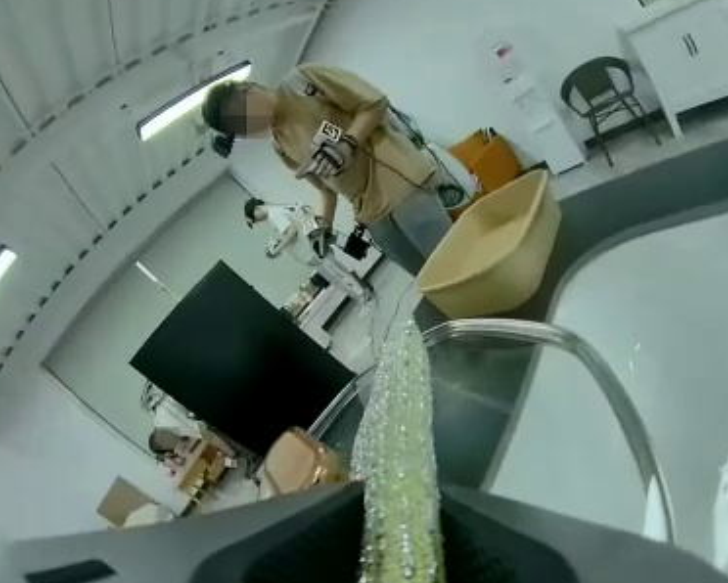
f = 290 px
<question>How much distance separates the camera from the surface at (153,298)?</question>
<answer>Approx. 354 centimetres</answer>
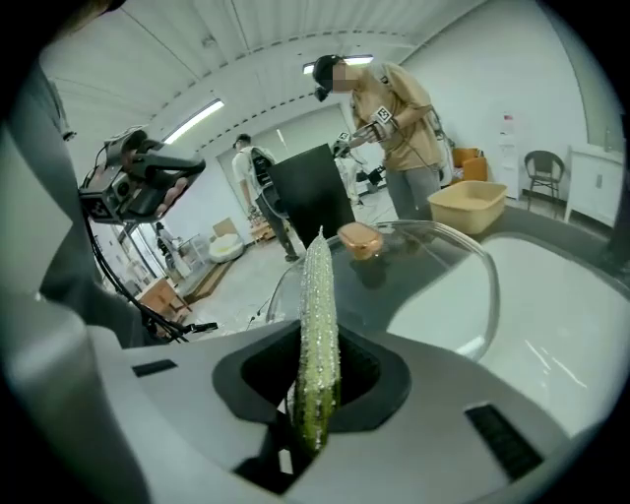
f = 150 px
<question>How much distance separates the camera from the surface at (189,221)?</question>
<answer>Approx. 355 centimetres</answer>
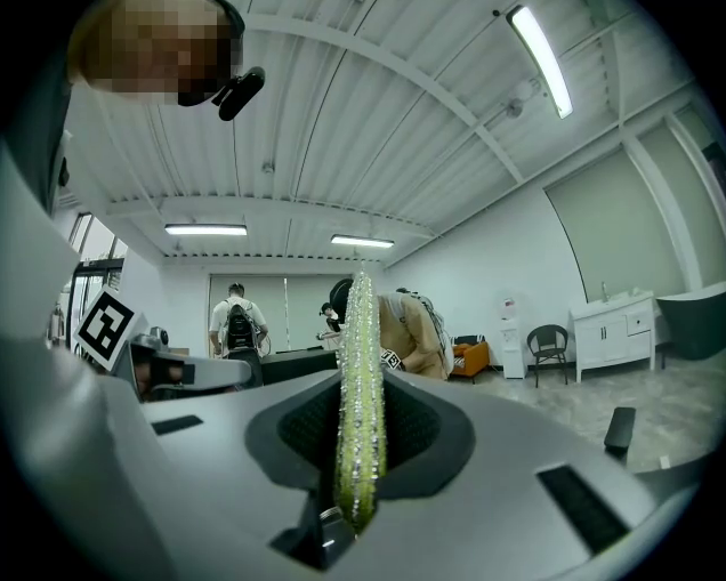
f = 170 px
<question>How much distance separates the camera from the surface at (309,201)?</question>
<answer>Approx. 231 centimetres</answer>
